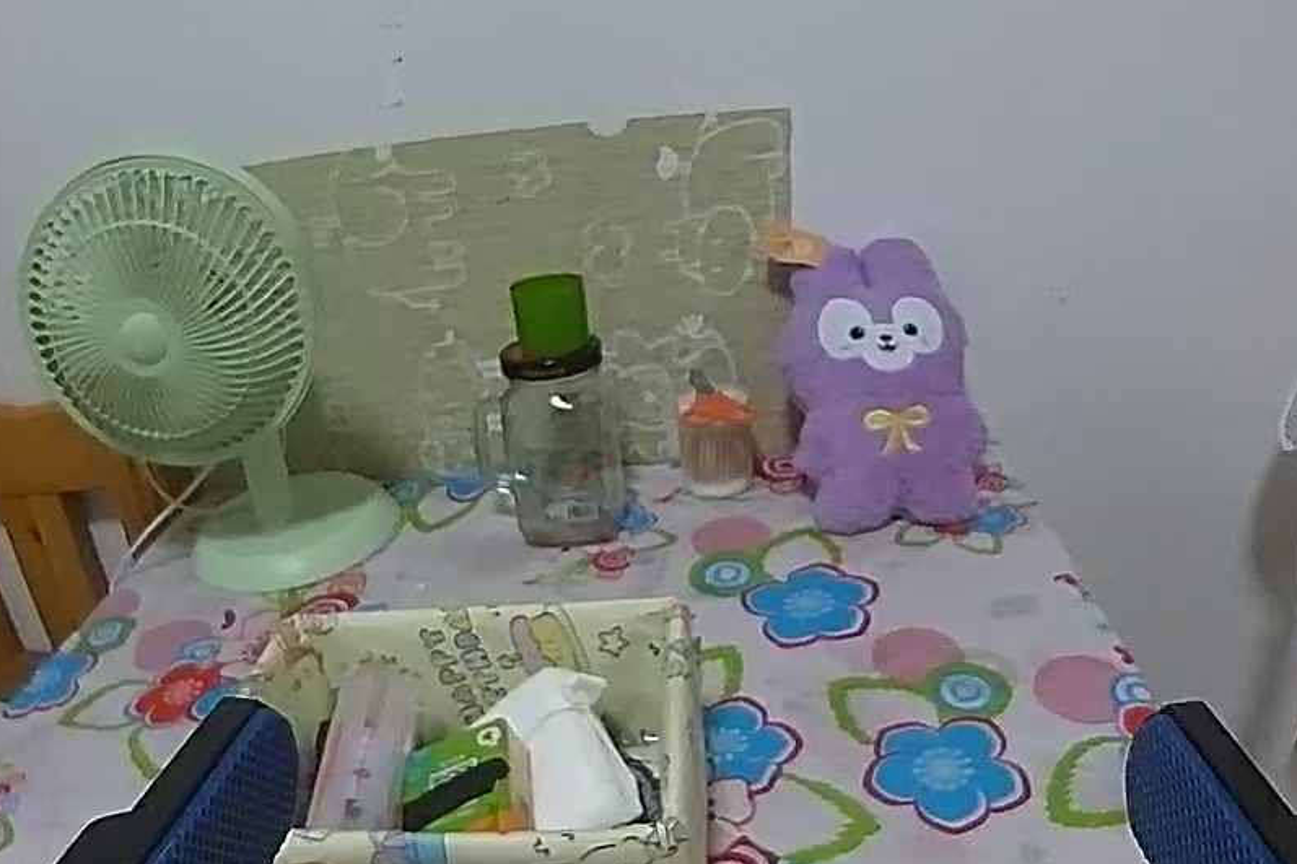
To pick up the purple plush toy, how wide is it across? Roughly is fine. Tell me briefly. I'd put it at 13 cm.
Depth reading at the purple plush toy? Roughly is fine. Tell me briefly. 69 cm, roughly.
